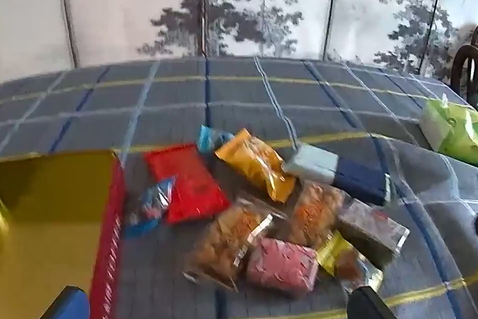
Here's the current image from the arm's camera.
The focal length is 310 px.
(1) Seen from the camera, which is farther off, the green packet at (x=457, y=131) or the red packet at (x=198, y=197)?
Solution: The green packet
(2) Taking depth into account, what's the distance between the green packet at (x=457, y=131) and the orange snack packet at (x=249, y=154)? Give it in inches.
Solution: Approx. 11.4 inches
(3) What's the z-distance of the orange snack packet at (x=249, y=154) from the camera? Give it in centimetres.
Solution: Approx. 27.3 centimetres
